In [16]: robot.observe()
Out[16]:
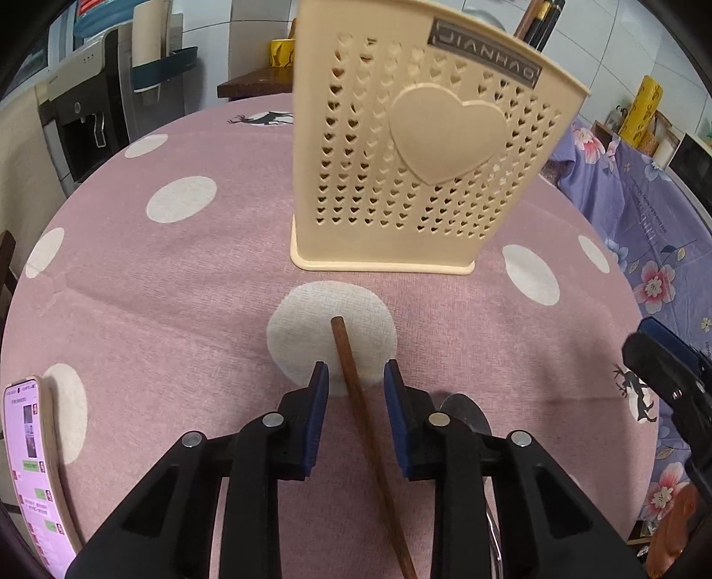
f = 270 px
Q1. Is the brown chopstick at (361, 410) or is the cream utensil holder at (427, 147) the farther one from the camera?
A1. brown chopstick

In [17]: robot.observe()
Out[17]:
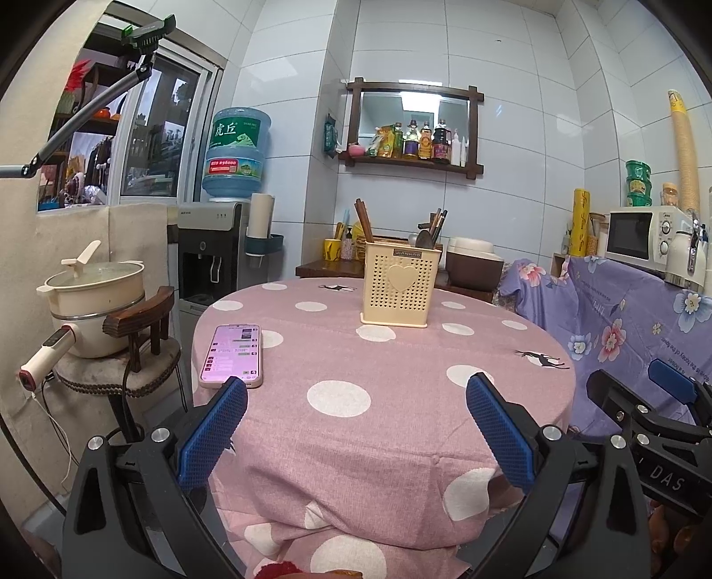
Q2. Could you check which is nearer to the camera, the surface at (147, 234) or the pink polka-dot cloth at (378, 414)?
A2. pink polka-dot cloth at (378, 414)

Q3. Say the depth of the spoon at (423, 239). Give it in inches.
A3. 20.8

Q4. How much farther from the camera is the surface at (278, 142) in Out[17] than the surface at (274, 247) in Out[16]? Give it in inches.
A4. 34.5

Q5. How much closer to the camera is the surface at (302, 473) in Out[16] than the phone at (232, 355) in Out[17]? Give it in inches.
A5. 10.2

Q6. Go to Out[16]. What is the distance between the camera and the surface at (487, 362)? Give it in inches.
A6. 6.0

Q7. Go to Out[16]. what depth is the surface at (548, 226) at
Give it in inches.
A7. 10.6

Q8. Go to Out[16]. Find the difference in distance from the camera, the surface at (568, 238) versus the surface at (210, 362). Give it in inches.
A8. 5.6

